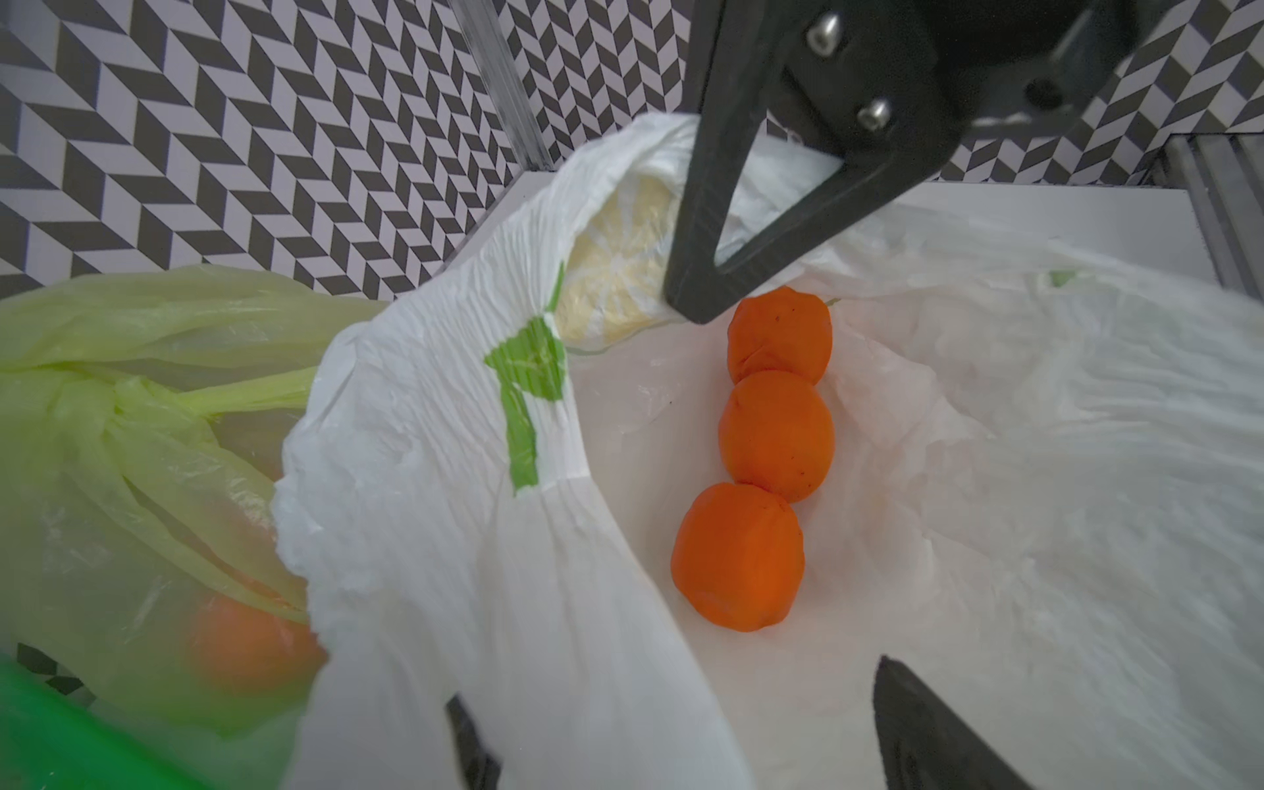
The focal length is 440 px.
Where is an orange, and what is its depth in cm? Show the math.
Pixel: (739, 538)
Endpoints: (677, 536), (802, 577)
Apparent size = √((802 - 677)² + (577 - 536)²) = 132 px
Real size ≈ 6.7 cm
Distance = focal length × real size / apparent size = 440 × 6.7 / 132 = 22.3 cm
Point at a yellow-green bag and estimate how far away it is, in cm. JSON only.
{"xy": [155, 371], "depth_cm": 19.5}
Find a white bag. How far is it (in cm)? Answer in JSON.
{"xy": [1126, 357], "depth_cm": 11.2}
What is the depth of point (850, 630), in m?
0.247
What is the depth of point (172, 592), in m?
0.198
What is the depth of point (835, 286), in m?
0.134
